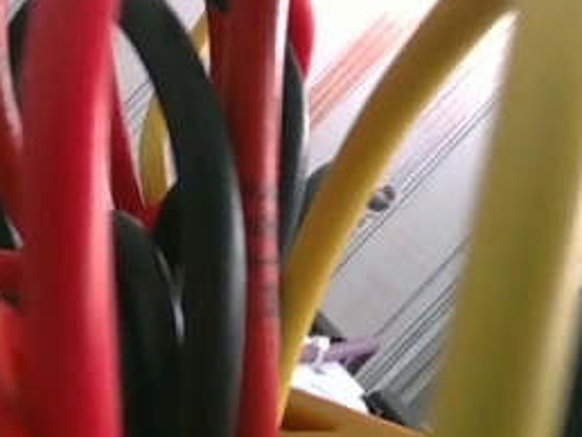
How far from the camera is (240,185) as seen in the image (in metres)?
0.069

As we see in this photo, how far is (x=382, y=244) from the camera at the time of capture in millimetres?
800

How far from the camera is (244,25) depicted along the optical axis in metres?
0.068

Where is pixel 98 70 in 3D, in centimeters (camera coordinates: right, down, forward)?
(-1.2, -0.9, 5.4)

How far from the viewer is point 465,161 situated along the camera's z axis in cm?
79.2

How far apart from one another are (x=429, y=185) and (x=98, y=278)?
749 millimetres

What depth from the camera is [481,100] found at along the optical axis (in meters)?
0.776

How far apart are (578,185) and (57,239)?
1.18 inches

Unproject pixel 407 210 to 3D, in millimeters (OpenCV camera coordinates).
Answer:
(98, -9, 794)

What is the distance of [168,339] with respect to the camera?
2.80 inches

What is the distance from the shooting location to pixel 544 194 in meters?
0.047

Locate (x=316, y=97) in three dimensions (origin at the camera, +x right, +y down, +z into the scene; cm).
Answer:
(2.0, -10.1, 73.2)

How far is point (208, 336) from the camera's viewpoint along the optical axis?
0.068 metres

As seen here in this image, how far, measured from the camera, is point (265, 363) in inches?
2.77

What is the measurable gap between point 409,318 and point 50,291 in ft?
2.599
